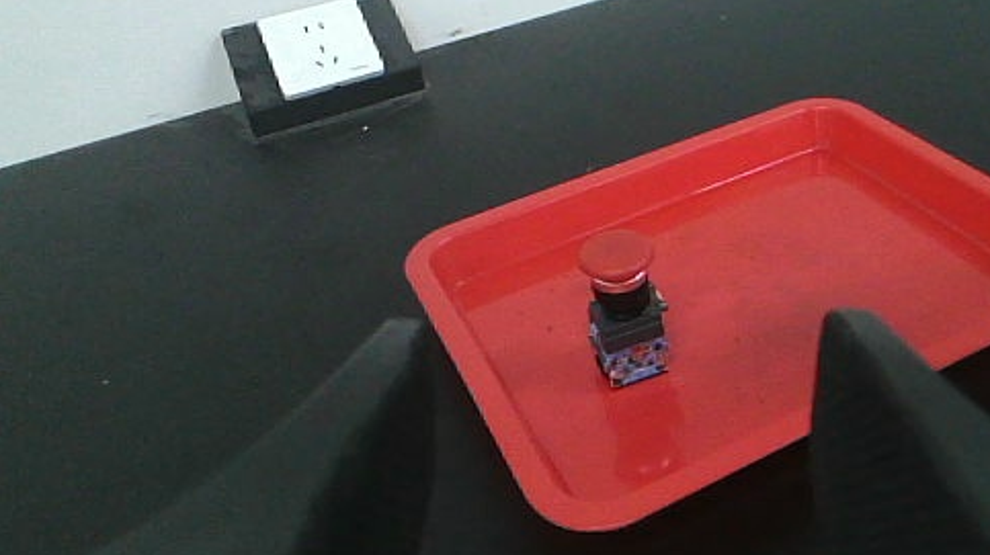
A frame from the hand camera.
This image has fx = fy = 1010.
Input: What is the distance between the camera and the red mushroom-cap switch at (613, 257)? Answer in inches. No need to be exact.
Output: 20 in from the camera.
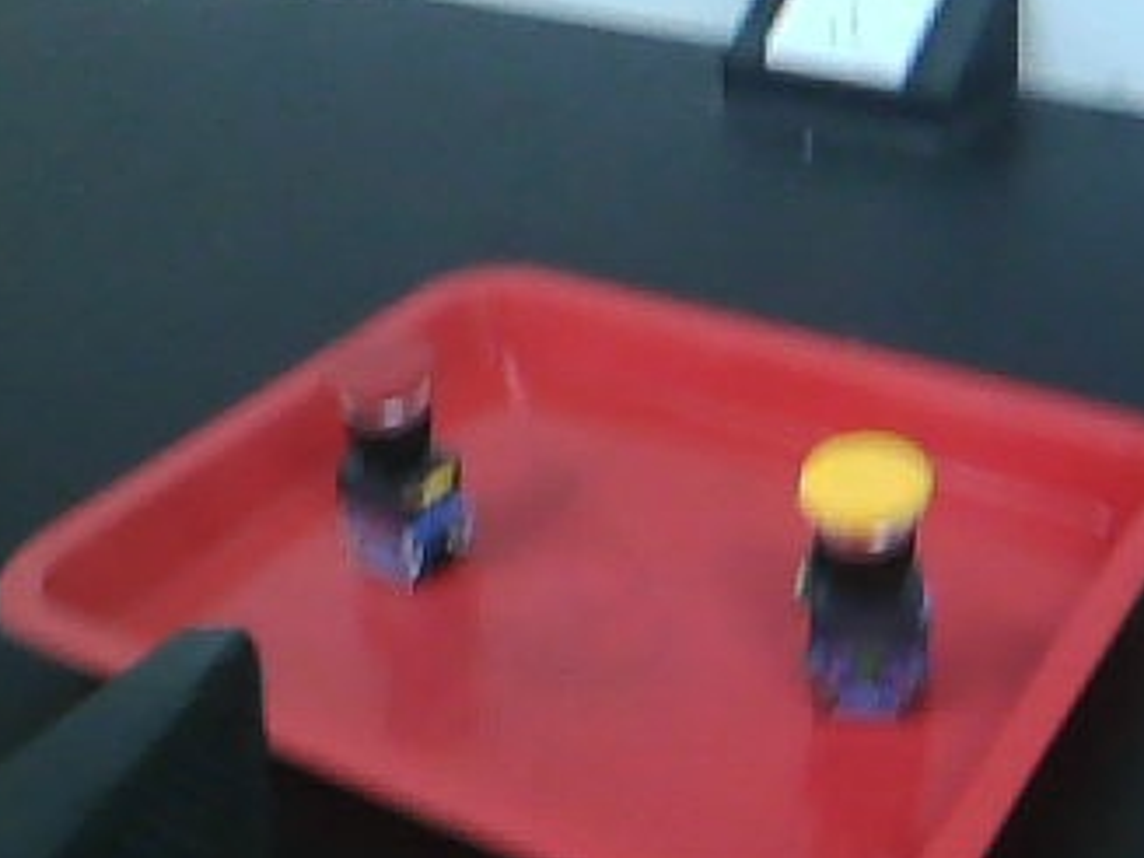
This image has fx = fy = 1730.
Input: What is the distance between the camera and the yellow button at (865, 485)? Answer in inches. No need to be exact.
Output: 19 in from the camera.
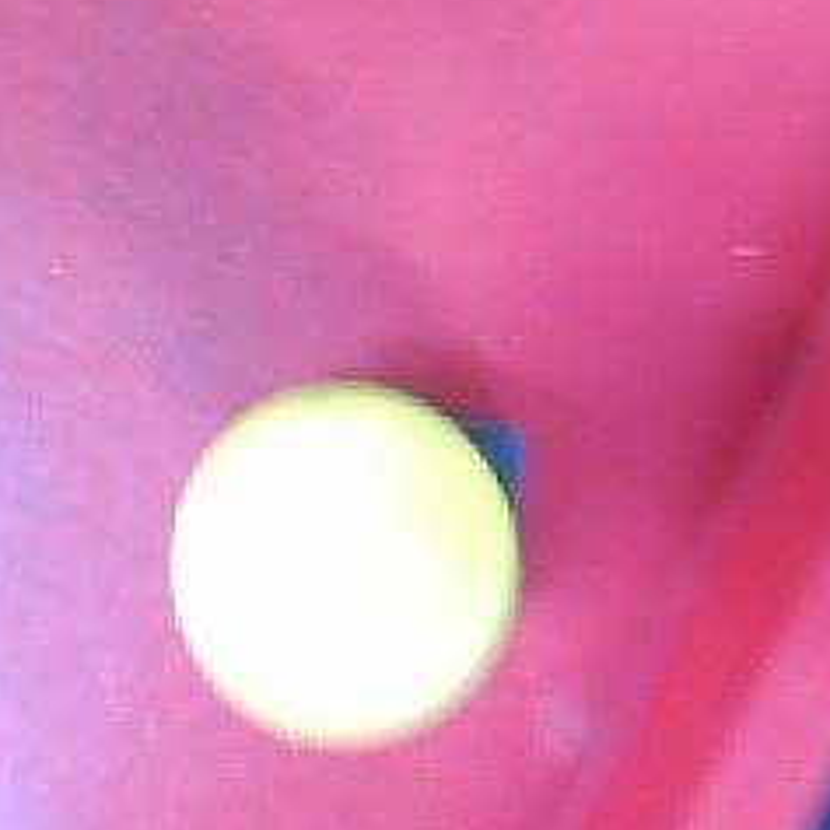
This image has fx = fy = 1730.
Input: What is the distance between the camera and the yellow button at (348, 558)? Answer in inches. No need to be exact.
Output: 8 in from the camera.
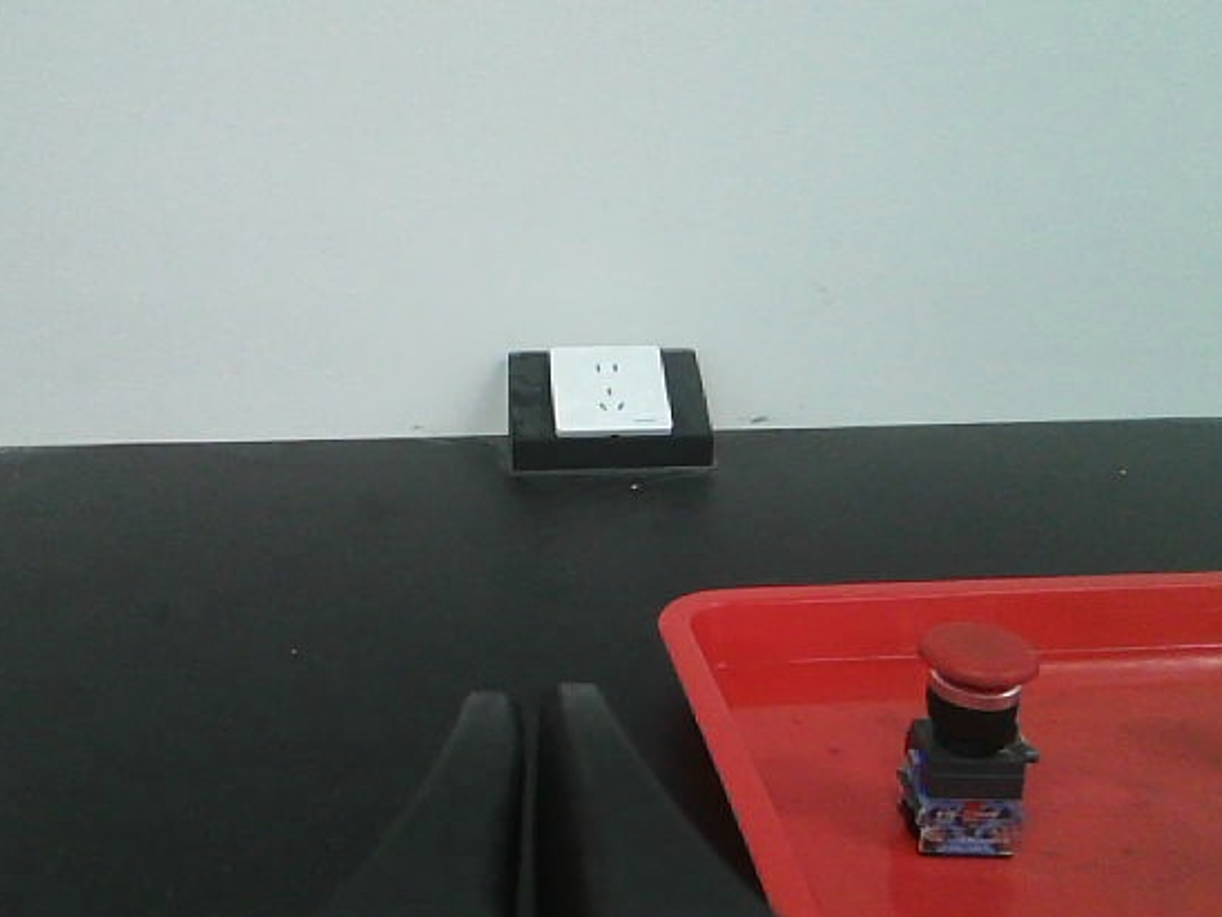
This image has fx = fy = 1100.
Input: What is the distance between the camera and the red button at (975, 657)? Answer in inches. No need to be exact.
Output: 15 in from the camera.
